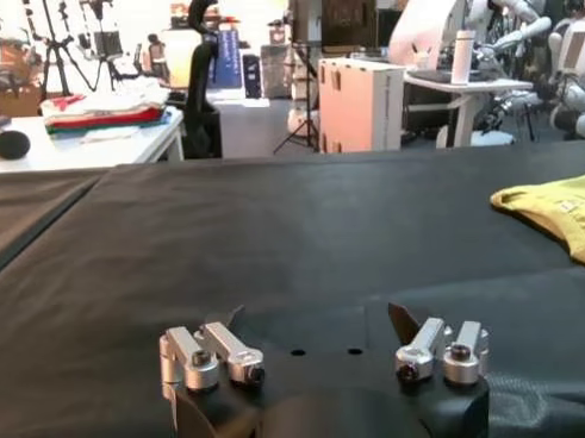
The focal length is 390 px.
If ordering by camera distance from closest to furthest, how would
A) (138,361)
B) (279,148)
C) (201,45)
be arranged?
(138,361)
(201,45)
(279,148)

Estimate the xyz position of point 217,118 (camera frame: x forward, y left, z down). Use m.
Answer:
(2.119, 0.403, -0.541)

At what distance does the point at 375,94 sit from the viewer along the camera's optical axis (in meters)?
1.316

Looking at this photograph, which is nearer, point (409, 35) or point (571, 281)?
point (571, 281)

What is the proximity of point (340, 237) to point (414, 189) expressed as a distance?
0.614 ft

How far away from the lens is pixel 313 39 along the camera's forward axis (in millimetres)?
3059

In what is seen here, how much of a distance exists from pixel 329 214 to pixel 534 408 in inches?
12.42

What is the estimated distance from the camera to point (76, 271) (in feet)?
1.340

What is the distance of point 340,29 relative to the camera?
224.8cm

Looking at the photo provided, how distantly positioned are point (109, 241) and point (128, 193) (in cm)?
15.3

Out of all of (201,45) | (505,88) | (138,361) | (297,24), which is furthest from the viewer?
(297,24)

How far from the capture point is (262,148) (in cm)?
386.7

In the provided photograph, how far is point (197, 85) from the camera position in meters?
1.813

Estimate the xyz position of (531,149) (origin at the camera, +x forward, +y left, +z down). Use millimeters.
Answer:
(731, -458, -133)

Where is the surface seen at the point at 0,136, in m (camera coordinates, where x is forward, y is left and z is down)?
(0.793, 0.584, -0.165)

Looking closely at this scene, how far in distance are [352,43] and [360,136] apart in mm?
1011

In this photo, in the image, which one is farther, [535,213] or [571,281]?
[535,213]

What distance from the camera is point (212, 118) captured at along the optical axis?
209.6cm

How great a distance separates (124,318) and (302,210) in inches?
10.37

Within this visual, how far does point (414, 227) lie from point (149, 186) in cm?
40.8

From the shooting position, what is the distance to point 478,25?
8.939 feet

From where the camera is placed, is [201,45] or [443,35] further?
[443,35]

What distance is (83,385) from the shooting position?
27.6 cm
